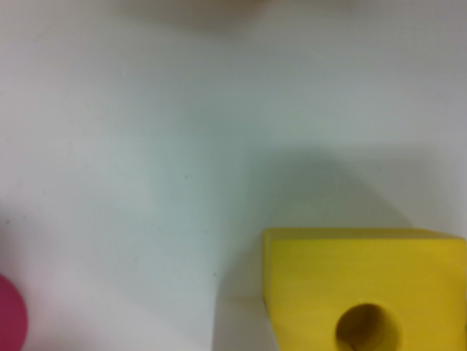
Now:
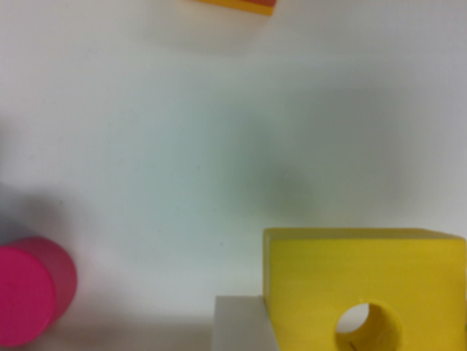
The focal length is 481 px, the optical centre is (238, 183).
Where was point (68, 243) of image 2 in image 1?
[16, 273]
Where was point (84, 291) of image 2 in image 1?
[36, 336]
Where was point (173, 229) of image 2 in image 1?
[152, 255]
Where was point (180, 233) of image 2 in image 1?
[160, 261]
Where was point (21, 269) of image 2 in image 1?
out of view
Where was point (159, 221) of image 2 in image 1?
[134, 245]
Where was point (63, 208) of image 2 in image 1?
[10, 229]
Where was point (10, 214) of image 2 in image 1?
out of view
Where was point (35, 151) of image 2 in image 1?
out of view
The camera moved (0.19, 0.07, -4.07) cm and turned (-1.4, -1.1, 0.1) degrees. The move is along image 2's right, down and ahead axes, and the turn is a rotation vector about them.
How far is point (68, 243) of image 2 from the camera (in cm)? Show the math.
Match in image 1: (16, 273)
Lens distortion: small
With the camera's turn undone = (16, 273) rotated by (1.4, 1.1, -0.1) degrees = (28, 261)
Parallax in x = 28 - 68 = -40 px
Pixels from centre = 28 - 238 = -210 px
Depth = (focal length * move right - pixels from centre * move ahead) / parallax = (481 * 0.19 - (-210) * (-4.07)) / (-40) = (91.39 - 854.7) / (-40) = -763.31 / (-40) = 19.1 cm
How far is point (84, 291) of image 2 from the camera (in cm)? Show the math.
Match in image 1: (36, 336)
Lens distortion: small
With the camera's turn undone = (36, 336) rotated by (1.4, 1.1, -0.1) degrees = (48, 322)
Parallax in x = 48 - 84 = -36 px
Pixels from centre = 48 - 238 = -190 px
Depth = (focal length * move right - pixels from centre * move ahead) / parallax = (481 * 0.19 - (-190) * (-4.07)) / (-36) = (91.39 - 773.3) / (-36) = -681.91 / (-36) = 18.9 cm
